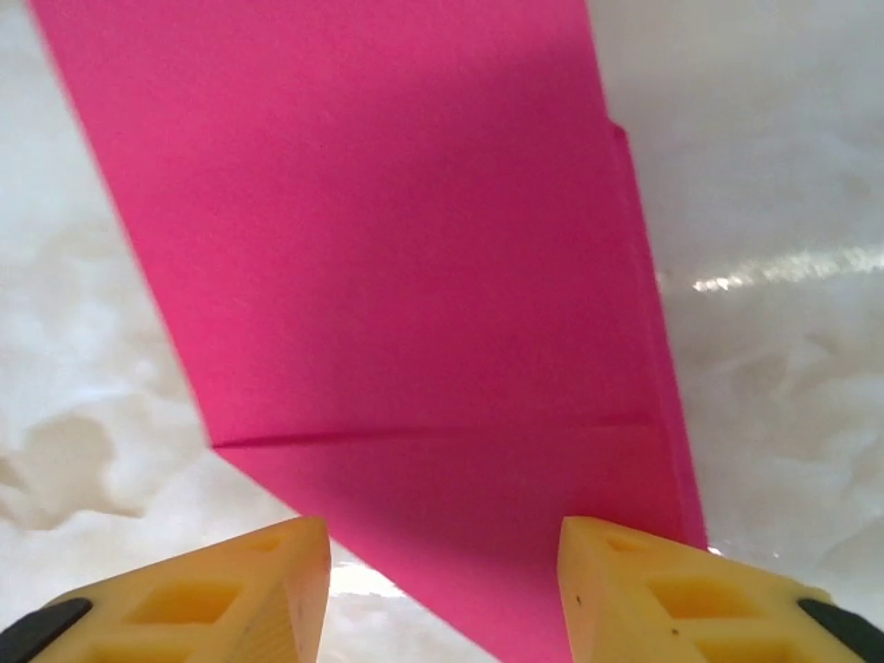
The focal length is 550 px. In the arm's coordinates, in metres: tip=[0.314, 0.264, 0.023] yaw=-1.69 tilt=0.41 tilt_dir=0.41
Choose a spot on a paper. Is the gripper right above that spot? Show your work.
Paper: at (416, 278)
Spot straight below the gripper: (459, 512)
Error right in the picture ~ -0.007 m
Error up in the picture ~ 0.045 m
Picture right, in the arm's axes = (cos(yaw), sin(yaw)) = (cos(-1.69), sin(-1.69)) = (-0.119, -0.993)
Picture up, in the arm's axes = (-sin(yaw), cos(yaw)) = (0.993, -0.119)
Move = error right * picture right + error up * picture up = -0.007 * (-0.119, -0.993) + 0.045 * (0.993, -0.119) = (0.046, 0.002) m
Target = tip + move = (0.314, 0.264) + (0.046, 0.002) = (0.360, 0.266) m
Distance to move = sqrt(0.046**2 + 0.002**2) = 0.046 m
Lined up (within 0.02 m)? 0.046 >= 0.02, so no
